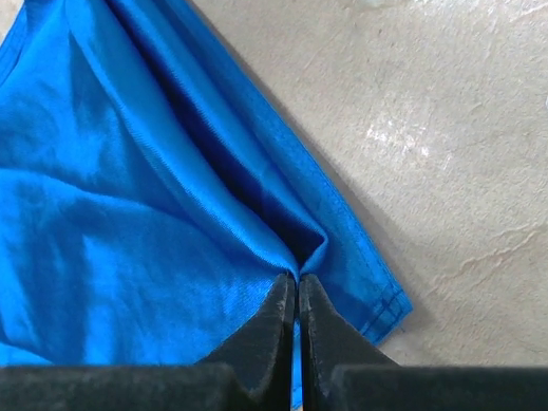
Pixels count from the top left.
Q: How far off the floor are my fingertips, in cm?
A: Approximately 2.5 centimeters.
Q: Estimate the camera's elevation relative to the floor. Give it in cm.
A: Approximately 15.1 centimeters.
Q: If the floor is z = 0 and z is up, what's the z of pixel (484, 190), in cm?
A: Approximately 0.0 centimeters.
